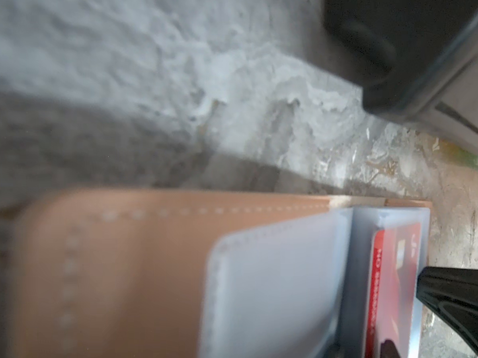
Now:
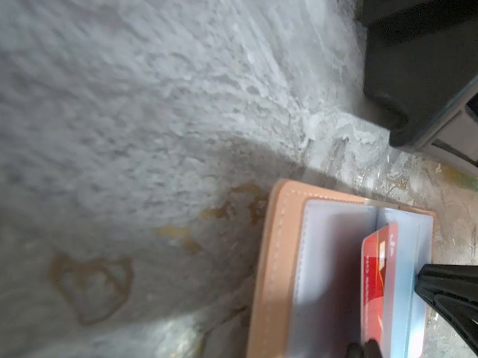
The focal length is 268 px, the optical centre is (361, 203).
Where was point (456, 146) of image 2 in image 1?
[465, 113]
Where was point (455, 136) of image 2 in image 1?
[467, 97]
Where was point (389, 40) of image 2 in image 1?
out of view
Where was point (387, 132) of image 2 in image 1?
[360, 91]
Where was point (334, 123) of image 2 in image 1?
[268, 73]
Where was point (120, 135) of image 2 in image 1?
out of view
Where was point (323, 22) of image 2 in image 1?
out of view
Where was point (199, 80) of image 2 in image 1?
out of view
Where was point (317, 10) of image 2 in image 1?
out of view
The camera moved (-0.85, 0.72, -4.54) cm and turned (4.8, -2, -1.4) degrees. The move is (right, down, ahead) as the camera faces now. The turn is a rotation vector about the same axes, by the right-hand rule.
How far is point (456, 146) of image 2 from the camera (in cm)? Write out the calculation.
In image 1: (465, 113)
Lens distortion: small, but non-square pixels can throw off triangulation
Depth by eye ≈ 14.3 cm
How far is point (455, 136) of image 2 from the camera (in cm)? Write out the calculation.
In image 1: (467, 97)
Lens distortion: small, but non-square pixels can throw off triangulation
Depth by eye ≈ 13.2 cm
